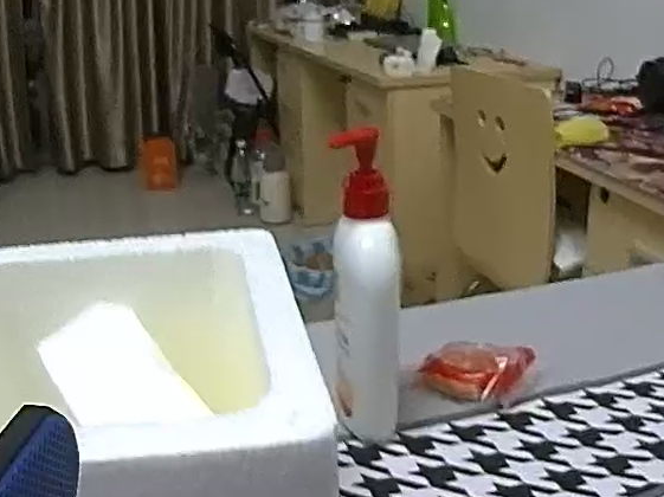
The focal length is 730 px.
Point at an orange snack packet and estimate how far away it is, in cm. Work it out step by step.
Pixel: (475, 370)
Edge pixels: (418, 369), (528, 375)
Span in pixels = sqrt((528 - 418)^2 + (375 - 369)^2) = 110 px
Actual span ≈ 7.8 cm
Depth = focal length * actual span / span in pixels = 730 * 7.8 / 110 = 51.8 cm
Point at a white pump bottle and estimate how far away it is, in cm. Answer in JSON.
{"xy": [368, 309], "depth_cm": 42.3}
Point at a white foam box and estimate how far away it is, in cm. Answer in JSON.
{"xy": [123, 439], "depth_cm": 19.9}
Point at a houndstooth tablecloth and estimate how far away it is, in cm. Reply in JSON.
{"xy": [608, 439], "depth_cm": 44.8}
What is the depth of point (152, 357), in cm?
31.9
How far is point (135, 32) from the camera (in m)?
3.574
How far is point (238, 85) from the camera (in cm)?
322.7
